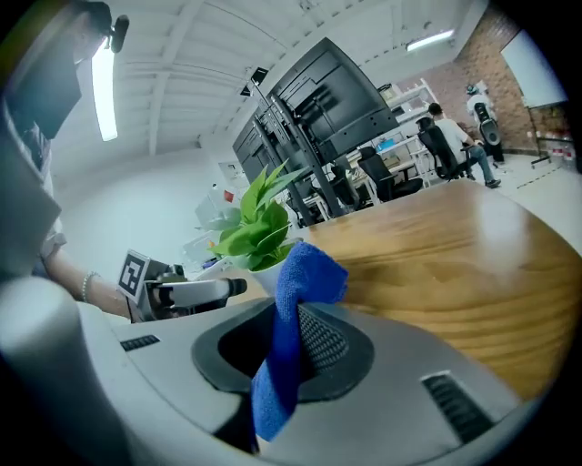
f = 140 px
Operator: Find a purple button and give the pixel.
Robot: I can't answer that: there isn't a purple button in the photo.
Operator: Can the camera see the blue cloth right now? Yes or no?
Robot: yes
